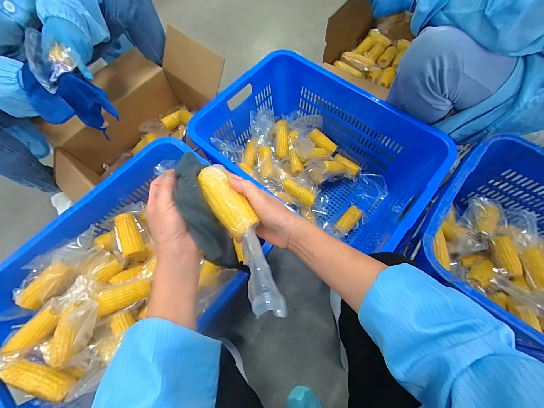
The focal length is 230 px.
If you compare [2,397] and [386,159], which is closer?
[2,397]

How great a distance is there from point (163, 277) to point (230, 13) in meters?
1.59

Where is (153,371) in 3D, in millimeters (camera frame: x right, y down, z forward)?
(-129, 184, 255)

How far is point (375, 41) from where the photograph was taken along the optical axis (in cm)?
99.3

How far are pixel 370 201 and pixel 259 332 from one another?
58.2 cm

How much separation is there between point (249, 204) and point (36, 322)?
560 millimetres

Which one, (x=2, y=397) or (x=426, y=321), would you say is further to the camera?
(x=2, y=397)

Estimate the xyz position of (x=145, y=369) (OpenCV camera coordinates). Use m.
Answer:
(-0.140, 0.183, 0.258)

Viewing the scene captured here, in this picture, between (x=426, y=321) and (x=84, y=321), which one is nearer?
(x=426, y=321)

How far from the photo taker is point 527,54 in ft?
1.62

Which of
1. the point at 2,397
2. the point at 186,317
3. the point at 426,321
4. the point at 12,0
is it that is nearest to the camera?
the point at 426,321

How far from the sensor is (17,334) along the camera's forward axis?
0.49m

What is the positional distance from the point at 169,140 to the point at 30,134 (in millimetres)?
623

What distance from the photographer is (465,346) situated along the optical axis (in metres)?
0.22

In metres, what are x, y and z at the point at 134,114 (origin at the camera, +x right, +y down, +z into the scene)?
(-0.528, -0.344, 0.896)

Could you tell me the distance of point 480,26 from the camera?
44.5 cm

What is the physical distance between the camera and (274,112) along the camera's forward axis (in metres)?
0.93

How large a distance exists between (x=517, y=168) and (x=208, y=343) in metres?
0.84

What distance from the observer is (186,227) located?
1.046 feet

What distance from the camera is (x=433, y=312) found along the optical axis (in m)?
0.26

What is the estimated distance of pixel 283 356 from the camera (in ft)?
2.28

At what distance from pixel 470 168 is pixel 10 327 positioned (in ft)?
3.72

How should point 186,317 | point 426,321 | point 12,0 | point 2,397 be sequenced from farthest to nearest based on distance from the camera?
point 12,0
point 2,397
point 186,317
point 426,321
